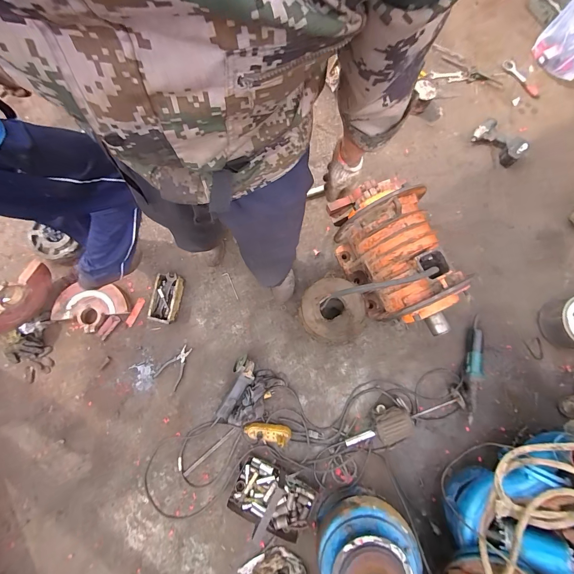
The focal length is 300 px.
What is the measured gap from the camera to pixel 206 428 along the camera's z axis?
3.941 ft

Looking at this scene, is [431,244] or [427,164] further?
[427,164]

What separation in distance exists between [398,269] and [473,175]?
79.2cm

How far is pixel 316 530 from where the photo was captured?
1137 mm

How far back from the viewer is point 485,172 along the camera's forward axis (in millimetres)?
1412

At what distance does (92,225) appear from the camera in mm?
943

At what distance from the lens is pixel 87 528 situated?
117.0cm

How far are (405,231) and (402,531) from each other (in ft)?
3.278

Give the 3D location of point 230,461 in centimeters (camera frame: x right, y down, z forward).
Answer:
(-23.1, 70.8, 120.6)

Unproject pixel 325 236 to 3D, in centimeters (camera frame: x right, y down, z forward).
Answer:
(17.6, -23.6, 137.0)

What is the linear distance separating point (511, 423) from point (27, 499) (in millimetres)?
1932

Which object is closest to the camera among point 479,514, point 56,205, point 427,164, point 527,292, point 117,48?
point 117,48

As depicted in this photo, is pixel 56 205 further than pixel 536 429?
No

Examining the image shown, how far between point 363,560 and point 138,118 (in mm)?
1220

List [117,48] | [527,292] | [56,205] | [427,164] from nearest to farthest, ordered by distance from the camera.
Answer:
[117,48] < [56,205] < [527,292] < [427,164]

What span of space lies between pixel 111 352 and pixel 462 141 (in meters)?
1.882

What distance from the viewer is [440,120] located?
1457 mm

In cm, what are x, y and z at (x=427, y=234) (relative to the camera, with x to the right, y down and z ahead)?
(49.5, -18.5, 104.4)

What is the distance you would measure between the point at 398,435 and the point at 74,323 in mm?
1402

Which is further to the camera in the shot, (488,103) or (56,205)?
(488,103)

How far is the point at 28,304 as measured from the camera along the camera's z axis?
1.211 m

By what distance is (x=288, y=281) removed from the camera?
1310 millimetres

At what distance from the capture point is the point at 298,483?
1.162 m
